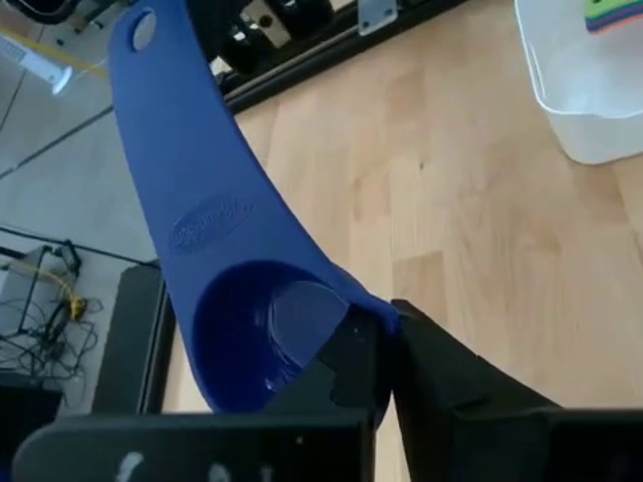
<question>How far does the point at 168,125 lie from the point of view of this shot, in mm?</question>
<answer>124</answer>
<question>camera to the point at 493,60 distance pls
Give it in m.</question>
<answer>0.408</answer>
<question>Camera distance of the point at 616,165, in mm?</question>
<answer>308</answer>
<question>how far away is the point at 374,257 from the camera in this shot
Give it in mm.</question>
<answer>412</answer>
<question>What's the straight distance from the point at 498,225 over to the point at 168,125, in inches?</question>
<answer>11.6</answer>
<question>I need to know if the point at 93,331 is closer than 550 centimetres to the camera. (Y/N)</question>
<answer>Y.</answer>
